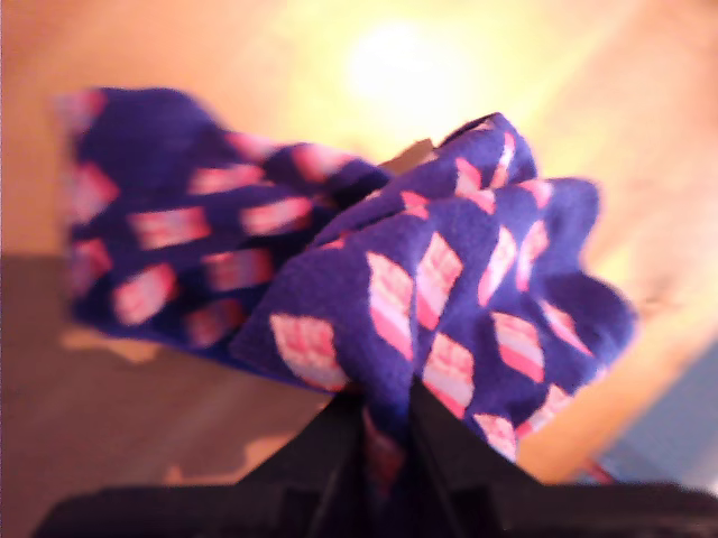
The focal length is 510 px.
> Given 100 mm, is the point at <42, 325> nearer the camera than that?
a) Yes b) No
b
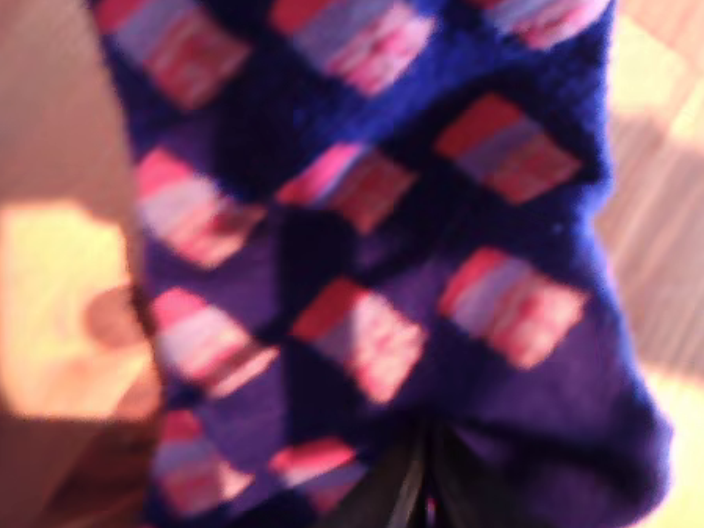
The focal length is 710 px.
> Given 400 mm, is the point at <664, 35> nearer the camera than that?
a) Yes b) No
a
